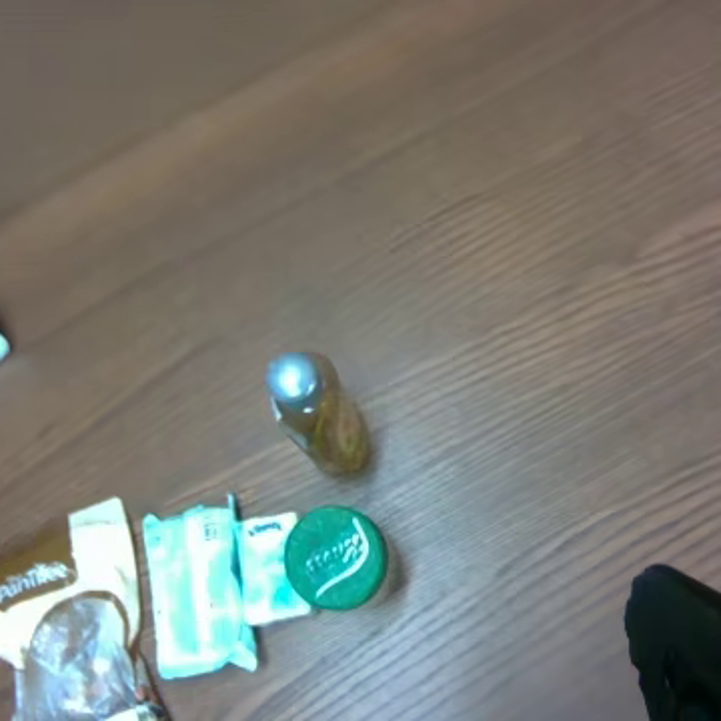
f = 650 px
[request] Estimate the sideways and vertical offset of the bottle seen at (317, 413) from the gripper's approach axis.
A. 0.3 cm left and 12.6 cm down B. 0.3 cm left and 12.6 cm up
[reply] A
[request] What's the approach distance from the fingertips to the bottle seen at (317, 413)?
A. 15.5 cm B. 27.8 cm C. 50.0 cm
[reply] B
